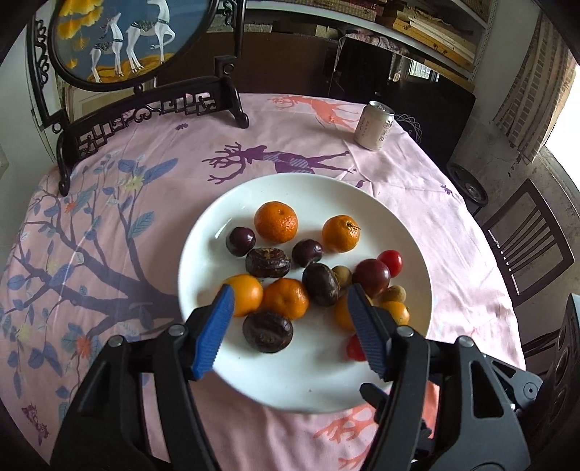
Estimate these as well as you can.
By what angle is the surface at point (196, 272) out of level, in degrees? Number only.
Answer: 50
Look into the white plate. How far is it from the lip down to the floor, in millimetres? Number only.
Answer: 30
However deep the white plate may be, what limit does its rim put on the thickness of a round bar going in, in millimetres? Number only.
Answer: 242
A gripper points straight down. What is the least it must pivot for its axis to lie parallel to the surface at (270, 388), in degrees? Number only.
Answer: 35
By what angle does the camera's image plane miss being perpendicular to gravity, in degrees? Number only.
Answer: 35
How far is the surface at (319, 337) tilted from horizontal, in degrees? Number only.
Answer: 0
